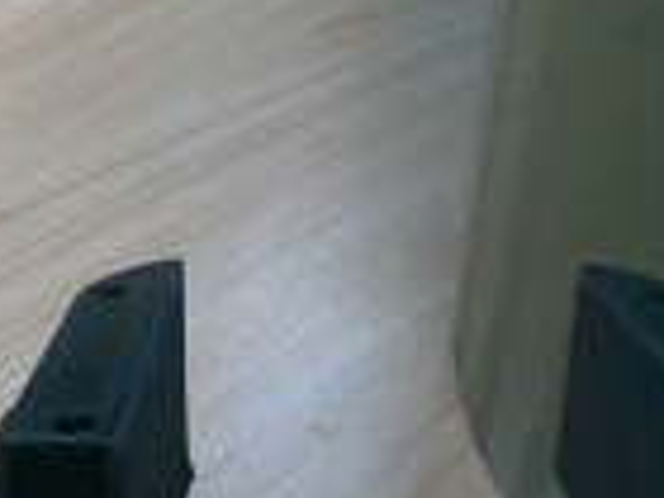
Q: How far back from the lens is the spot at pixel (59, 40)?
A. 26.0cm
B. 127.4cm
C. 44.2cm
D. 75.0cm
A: A. 26.0cm
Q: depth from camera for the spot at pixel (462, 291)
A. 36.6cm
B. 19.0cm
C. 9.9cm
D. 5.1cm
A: B. 19.0cm
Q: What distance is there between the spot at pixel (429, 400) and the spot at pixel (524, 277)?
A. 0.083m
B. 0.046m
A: B. 0.046m
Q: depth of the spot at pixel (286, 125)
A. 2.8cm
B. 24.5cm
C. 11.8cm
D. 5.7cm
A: B. 24.5cm
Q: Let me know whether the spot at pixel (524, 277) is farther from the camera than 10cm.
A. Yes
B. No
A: A. Yes
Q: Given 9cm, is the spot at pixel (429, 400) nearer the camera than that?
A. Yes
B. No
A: B. No
